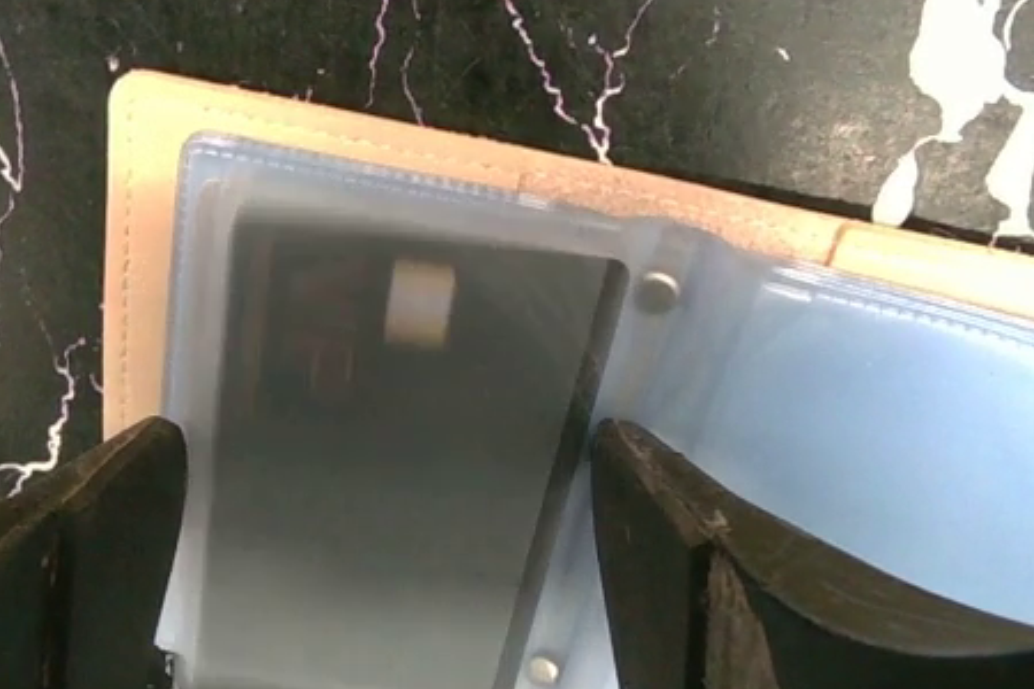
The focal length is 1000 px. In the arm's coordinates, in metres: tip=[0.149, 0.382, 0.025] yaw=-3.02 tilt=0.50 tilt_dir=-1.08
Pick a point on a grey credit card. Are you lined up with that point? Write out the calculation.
Grey credit card: at (414, 347)
Spot straight below the gripper: (390, 422)
Gap right in the image ~ 0.005 m
Gap up in the image ~ 0.013 m
Image right, in the arm's axes = (cos(yaw), sin(yaw)) = (cos(-3.02), sin(-3.02)) = (-0.993, -0.121)
Image up, in the arm's axes = (-sin(yaw), cos(yaw)) = (0.121, -0.993)
Move = gap right * image right + gap up * image up = 0.005 * (-0.993, -0.121) + 0.013 * (0.121, -0.993) = (-0.003, -0.014) m
Goal = tip + move = (0.149, 0.382) + (-0.003, -0.014) = (0.146, 0.368) m
Length of the move = sqrt((-0.003)**2 + (-0.014)**2) = 0.014 m
Lined up (within 0.02 m)? 0.014 < 0.02, so yes
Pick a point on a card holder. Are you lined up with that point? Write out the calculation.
Card holder: at (476, 315)
Spot straight below the gripper: (390, 422)
Gap right in the image ~ 0.013 m
Gap up in the image ~ 0.019 m
Image right, in the arm's axes = (cos(yaw), sin(yaw)) = (cos(-3.02), sin(-3.02)) = (-0.993, -0.121)
Image up, in the arm's axes = (-sin(yaw), cos(yaw)) = (0.121, -0.993)
Move = gap right * image right + gap up * image up = 0.013 * (-0.993, -0.121) + 0.019 * (0.121, -0.993) = (-0.011, -0.020) m
Goal = tip + move = (0.149, 0.382) + (-0.011, -0.020) = (0.138, 0.362) m
Length of the move = sqrt((-0.011)**2 + (-0.020)**2) = 0.023 m
Lined up (within 0.02 m)? 0.023 >= 0.02, so no
